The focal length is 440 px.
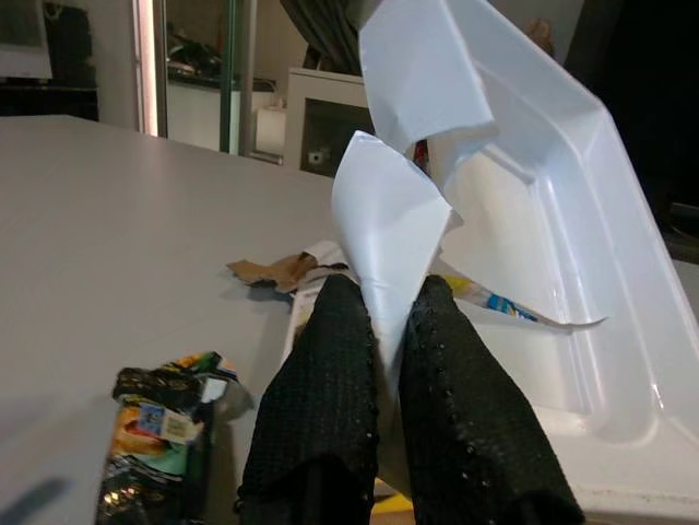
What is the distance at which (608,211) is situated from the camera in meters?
0.190

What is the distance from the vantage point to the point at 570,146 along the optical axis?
201 mm

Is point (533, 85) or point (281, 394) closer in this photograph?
point (281, 394)

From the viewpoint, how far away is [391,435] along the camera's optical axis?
7.5 centimetres

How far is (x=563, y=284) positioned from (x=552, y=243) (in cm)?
2.1

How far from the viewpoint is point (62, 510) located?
19.8 cm

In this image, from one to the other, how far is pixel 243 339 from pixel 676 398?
26.2 centimetres

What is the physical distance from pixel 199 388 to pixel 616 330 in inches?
8.20

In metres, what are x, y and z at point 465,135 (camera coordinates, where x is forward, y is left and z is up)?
(0.098, -0.025, 0.027)

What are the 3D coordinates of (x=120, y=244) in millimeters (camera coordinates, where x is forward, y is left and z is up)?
(440, 229, 13)

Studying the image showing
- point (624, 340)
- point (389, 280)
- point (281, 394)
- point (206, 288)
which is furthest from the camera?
point (206, 288)

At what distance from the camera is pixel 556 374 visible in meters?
0.160

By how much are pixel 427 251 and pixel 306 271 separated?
300 millimetres

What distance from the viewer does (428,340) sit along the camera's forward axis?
0.226ft

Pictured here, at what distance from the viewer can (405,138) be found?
10.7 cm

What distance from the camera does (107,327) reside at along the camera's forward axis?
31.8 cm

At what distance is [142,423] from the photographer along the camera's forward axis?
0.216 m

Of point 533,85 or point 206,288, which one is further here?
point 206,288

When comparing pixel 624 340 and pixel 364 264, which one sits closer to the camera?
pixel 364 264

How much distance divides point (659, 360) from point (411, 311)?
0.413ft

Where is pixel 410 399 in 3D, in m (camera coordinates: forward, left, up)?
(0.071, -0.009, -0.023)

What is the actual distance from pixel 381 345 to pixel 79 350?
28.7 cm

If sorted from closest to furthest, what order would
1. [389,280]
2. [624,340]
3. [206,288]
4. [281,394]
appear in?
[281,394]
[389,280]
[624,340]
[206,288]
